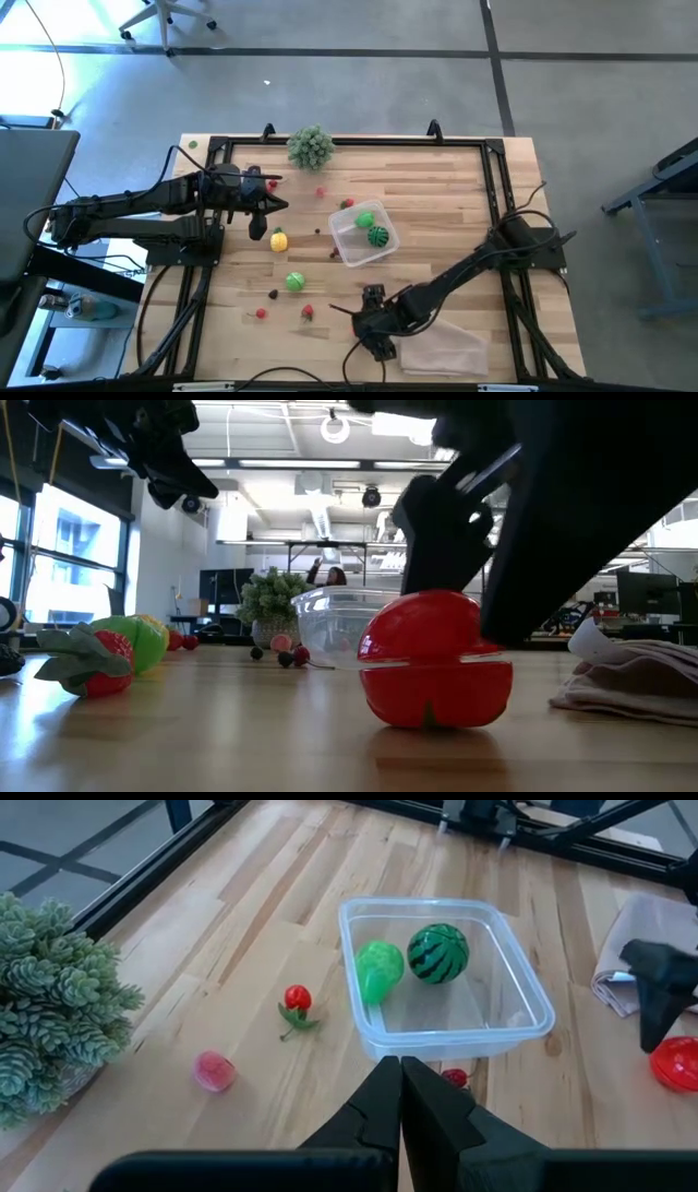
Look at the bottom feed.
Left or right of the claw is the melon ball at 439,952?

Horizontally, the melon ball at 439,952 is offset from the gripper to the right.

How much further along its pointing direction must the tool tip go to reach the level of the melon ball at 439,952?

The approach-axis offset between the TCP and the melon ball at 439,952 is 10.2 inches.

